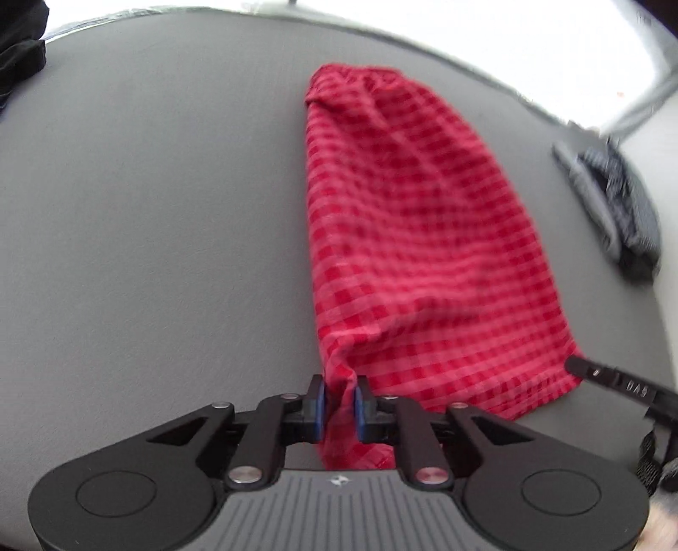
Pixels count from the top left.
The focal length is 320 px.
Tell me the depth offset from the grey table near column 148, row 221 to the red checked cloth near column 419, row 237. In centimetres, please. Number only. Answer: 4.7
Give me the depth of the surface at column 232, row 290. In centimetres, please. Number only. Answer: 19.3
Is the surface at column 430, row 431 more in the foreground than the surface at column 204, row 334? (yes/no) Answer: yes
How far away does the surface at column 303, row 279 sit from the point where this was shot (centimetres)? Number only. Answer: 21.1
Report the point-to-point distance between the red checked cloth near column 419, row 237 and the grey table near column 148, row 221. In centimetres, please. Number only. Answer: 20.2
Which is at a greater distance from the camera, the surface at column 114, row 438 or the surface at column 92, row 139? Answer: surface at column 92, row 139
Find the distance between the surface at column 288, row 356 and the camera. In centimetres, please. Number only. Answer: 19.0
